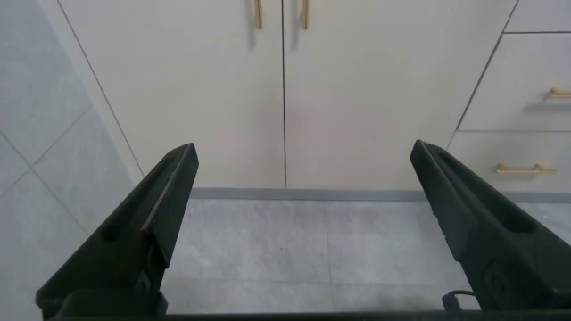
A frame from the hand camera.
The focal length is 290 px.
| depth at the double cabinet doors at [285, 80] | 25 inches |
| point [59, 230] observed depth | 23 inches |
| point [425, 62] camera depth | 23 inches |
